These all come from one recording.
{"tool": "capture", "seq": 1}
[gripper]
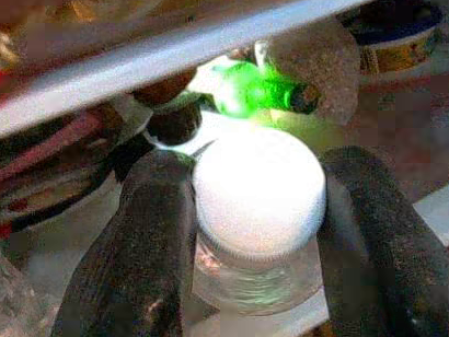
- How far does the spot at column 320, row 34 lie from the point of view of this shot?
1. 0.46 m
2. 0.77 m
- 1
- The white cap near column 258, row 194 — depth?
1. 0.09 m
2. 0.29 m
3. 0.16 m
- 1
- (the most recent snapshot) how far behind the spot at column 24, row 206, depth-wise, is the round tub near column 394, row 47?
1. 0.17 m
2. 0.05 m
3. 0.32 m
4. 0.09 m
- 4
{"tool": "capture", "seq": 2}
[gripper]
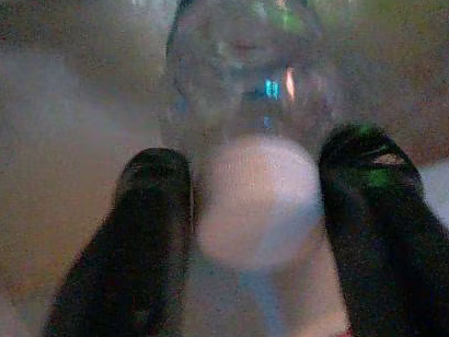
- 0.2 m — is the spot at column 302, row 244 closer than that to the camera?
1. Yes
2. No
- 1
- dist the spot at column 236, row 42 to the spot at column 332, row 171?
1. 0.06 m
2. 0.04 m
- 1
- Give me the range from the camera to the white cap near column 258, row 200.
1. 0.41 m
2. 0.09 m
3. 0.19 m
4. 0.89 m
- 2
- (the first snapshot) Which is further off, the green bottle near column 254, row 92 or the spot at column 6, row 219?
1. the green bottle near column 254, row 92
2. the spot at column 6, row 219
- 1
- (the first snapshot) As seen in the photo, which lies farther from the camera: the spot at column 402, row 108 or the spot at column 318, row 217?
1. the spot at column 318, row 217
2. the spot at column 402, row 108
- 2
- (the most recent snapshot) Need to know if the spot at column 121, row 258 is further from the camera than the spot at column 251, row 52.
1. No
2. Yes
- 1
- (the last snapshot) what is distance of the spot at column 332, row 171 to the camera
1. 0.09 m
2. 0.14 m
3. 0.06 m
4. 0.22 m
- 1
